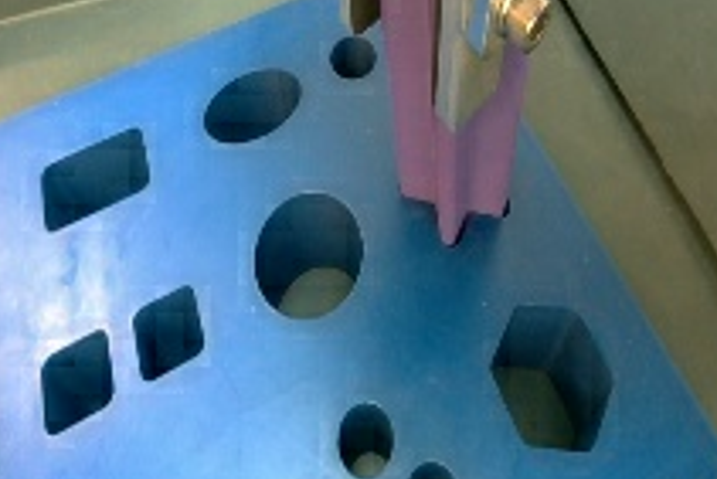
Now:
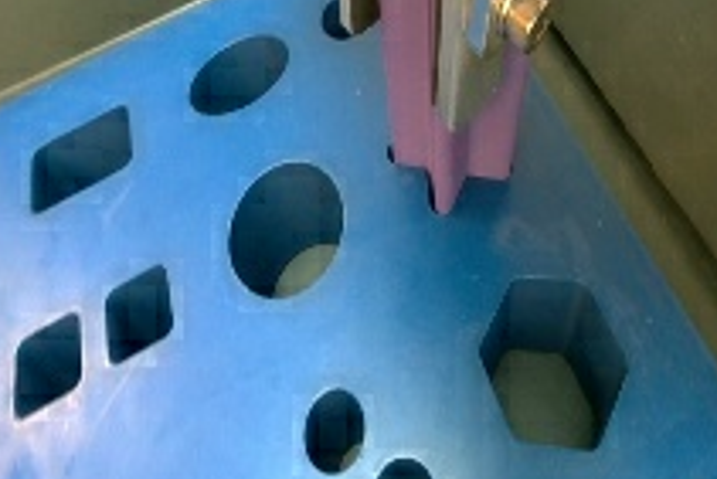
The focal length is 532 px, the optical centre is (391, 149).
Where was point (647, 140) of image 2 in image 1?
[668, 154]
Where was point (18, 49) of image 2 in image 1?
out of view
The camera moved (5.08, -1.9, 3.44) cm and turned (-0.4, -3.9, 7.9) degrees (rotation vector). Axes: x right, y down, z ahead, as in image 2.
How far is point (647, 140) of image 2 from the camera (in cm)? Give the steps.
Same point in image 1: (668, 154)
Lens distortion: small
Without the rotation = (668, 154) rotated by (0.4, 3.9, -7.9) degrees = (713, 108)
Shift in x = 713 − 647 = 66 px
Pixels from centre = 713 − 391 = 322 px
Depth = (focal length × move right − pixels from centre × move ahead) / shift = (532 × 5.08 − 322 × 3.44) / 66 = (2702.56 − 1107.68) / 66 = 1594.88 / 66 = 24.2 cm
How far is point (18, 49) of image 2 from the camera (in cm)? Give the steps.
Same point in image 1: out of view, so can't triangulate
Depth ≈ 32.4 cm
